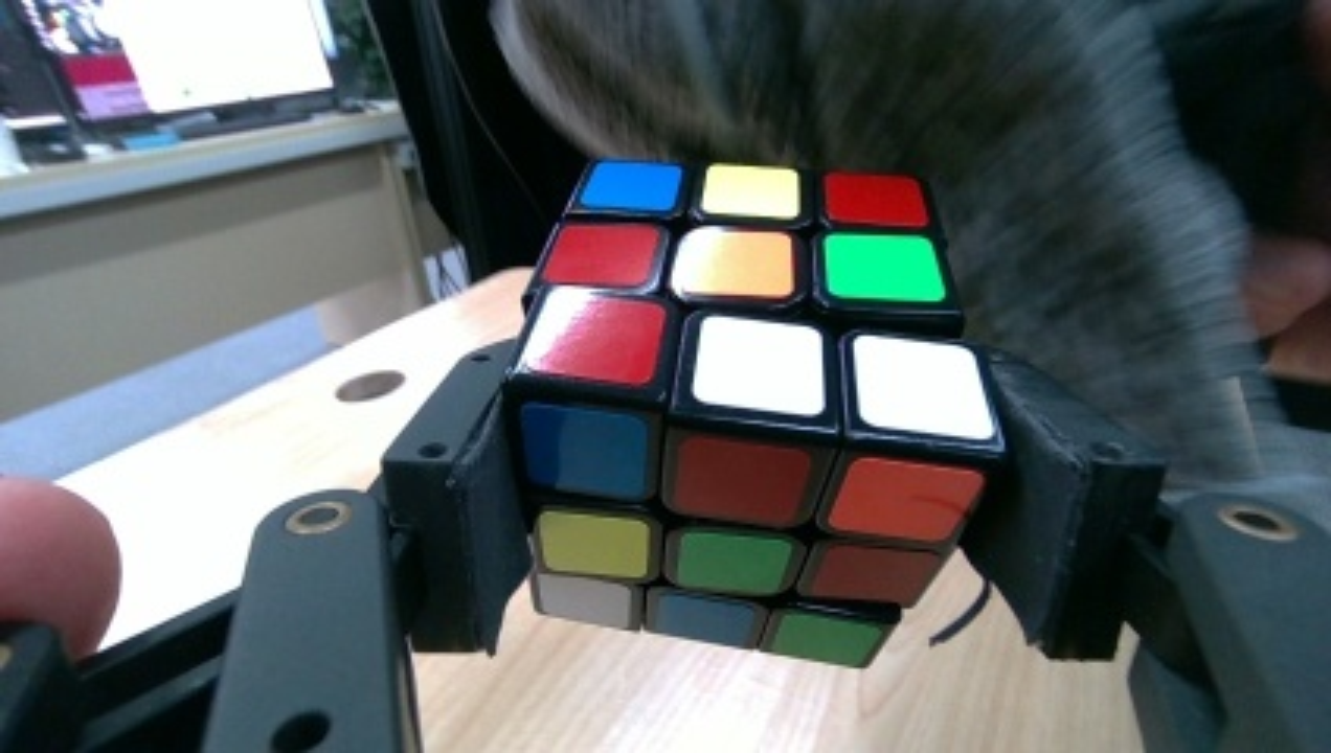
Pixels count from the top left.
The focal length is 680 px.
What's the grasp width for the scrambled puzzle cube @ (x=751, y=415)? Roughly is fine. 6 cm
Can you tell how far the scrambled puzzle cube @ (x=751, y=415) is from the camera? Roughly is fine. 8 cm
